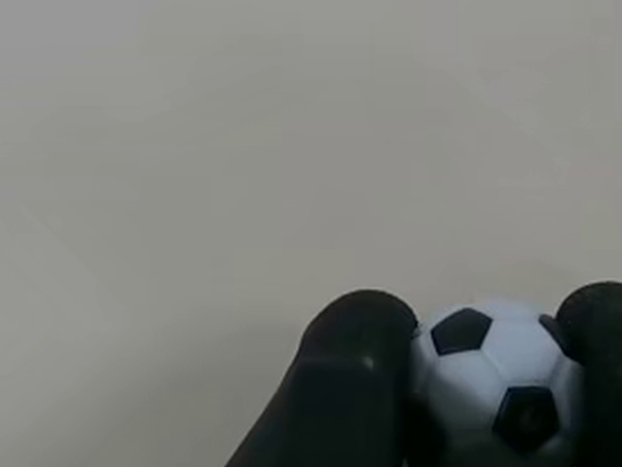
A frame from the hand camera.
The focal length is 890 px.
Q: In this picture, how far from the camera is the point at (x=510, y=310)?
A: 8.9 centimeters
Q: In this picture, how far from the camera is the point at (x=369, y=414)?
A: 6.9 centimeters
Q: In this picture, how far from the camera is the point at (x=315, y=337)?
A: 8.4 centimeters
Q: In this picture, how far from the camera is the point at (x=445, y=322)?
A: 8.8 centimeters
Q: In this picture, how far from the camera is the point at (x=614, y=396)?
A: 7.4 centimeters
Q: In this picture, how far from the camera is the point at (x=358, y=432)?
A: 6.7 centimeters
